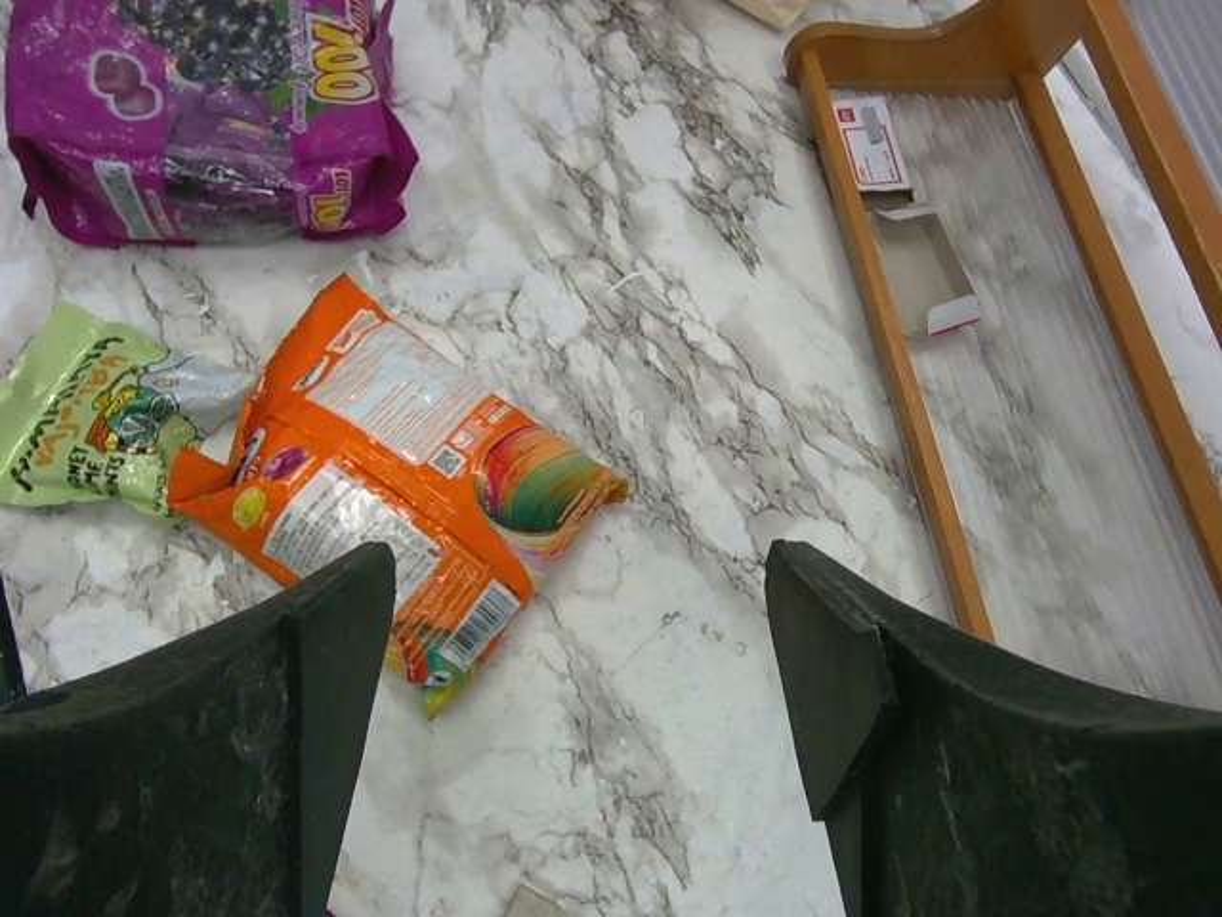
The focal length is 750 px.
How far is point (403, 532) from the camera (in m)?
0.29
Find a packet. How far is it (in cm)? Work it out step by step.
Location: (371, 440)
Edge pixels: (259, 381), (528, 599)
Size in pixels = √((528 - 259)² + (599 - 381)²) = 346 px
True size ≈ 14.5 cm
Depth = focal length × true size / size in pixels = 750 × 14.5 / 346 = 31.4 cm
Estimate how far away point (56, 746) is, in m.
0.06
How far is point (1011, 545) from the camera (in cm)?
39.9
